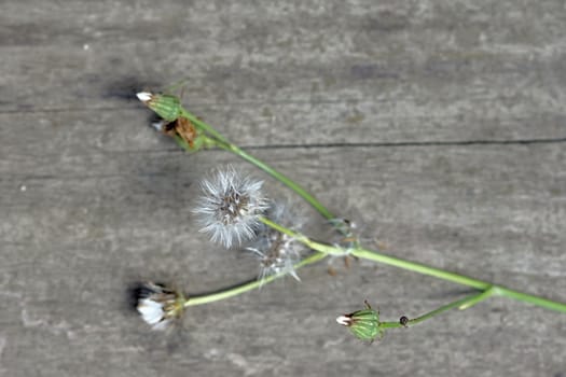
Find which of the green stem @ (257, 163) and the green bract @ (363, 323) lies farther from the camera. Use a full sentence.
Of the green stem @ (257, 163) and the green bract @ (363, 323), the one sitting further away is the green stem.
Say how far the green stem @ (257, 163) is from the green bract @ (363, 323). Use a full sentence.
The green stem @ (257, 163) and the green bract @ (363, 323) sit about 6 cm from each other.
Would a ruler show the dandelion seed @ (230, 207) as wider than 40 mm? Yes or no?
No.
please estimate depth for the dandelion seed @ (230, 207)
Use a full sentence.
The dandelion seed @ (230, 207) has a depth from the camera of 19 cm.
